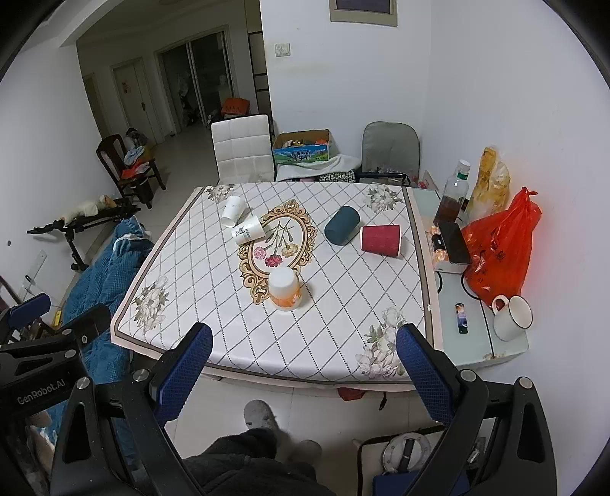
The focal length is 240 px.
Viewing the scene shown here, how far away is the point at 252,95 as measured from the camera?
124.69 inches

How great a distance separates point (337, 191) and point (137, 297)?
2.760 ft

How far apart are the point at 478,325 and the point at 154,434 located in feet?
2.424

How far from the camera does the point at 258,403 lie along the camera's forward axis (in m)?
1.058

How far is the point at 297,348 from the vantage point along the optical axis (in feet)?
1.726

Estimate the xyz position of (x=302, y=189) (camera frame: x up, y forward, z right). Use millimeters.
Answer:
(282, 930, -8)

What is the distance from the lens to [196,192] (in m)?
0.982

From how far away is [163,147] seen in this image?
3451 millimetres

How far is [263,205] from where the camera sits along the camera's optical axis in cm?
87.4

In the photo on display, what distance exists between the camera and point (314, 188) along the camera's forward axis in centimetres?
93.1

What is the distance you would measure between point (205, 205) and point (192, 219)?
9.6cm

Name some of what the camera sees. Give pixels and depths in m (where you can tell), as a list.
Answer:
- dark teal cup [342, 224]: 0.713 m
- orange-and-white cup [284, 287]: 0.530 m
- bottle [454, 195]: 0.648 m
- red plastic bag [500, 248]: 0.488 m
- white mug [510, 316]
- phone [455, 243]: 0.622 m

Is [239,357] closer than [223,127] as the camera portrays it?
Yes

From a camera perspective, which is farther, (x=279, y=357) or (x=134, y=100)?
(x=134, y=100)

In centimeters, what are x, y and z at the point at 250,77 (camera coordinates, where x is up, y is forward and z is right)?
(293.7, 290.0, -87.1)

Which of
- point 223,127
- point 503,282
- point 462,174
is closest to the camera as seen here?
point 503,282

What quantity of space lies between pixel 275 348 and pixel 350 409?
80.0 cm

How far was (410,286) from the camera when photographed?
61.6 cm
